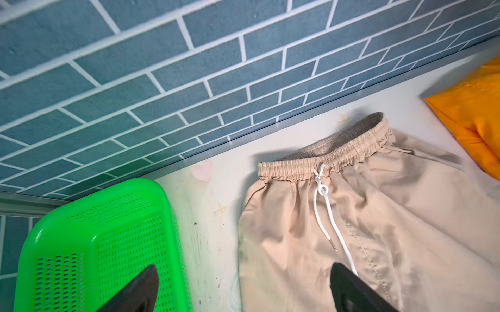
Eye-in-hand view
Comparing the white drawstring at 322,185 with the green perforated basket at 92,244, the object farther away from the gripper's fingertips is the green perforated basket.
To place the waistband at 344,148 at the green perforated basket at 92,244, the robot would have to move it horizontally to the left in the image.
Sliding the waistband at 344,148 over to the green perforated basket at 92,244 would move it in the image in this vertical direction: down.
